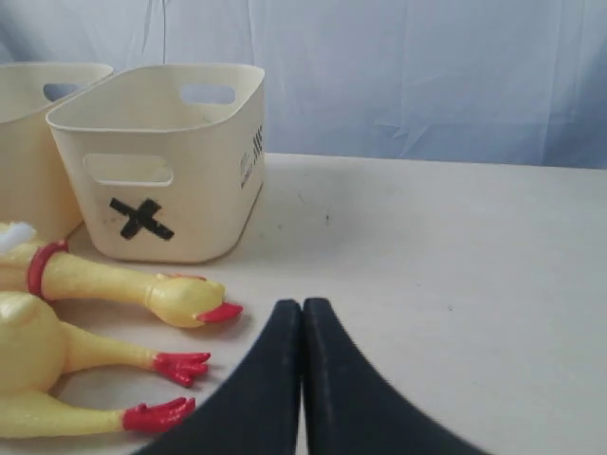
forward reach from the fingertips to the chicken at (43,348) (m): 0.16
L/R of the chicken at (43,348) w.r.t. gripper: left
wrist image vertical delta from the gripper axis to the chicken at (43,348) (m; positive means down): 0.13
